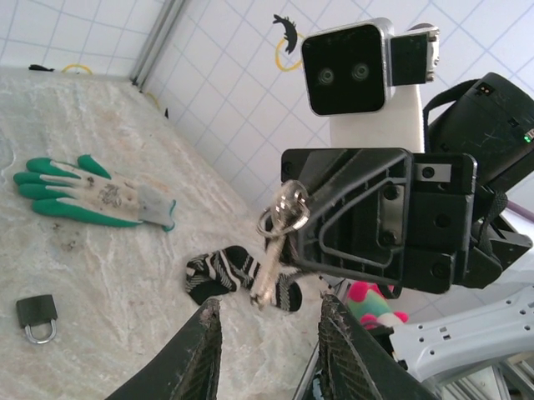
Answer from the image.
If the gripper ignored the item closer to the image's bottom edge, which of the green-and-white glove located at (x=93, y=196) or the dark padlock located at (x=37, y=318) would it pick? the green-and-white glove
Suppose a toy car drives from the dark padlock located at (x=37, y=318) straight to the photo's right side. Does it have to cross the middle of the photo? yes
If each object's y is its pixel distance from the top edge of the image, which is farther from zero, the dark padlock located at (x=37, y=318) or the green-and-white glove located at (x=93, y=196)? the dark padlock
